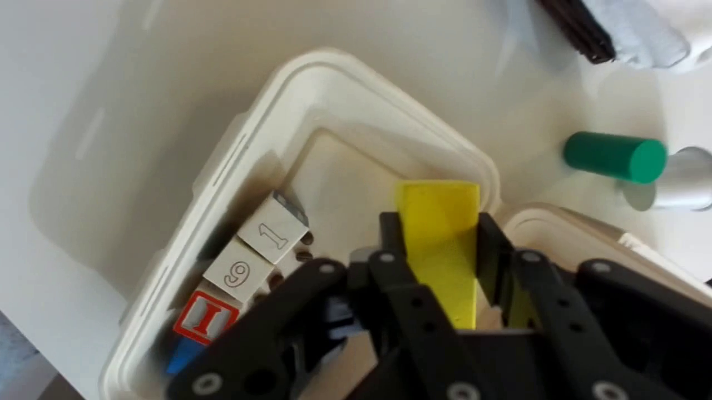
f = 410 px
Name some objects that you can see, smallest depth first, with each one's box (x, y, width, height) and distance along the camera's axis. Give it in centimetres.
white cloth: [583, 0, 129, 72]; 23.1 cm
white number block: [238, 191, 71, 73]; 23.9 cm
white number block: [203, 238, 71, 66]; 24.2 cm
red letter block: [173, 282, 66, 63]; 24.5 cm
green cylinder: [563, 132, 104, 52]; 25.7 cm
dark brown object: [537, 0, 79, 64]; 25.8 cm
white plastic container: [100, 49, 592, 351]; 26.3 cm
white cylinder: [622, 147, 90, 64]; 30.7 cm

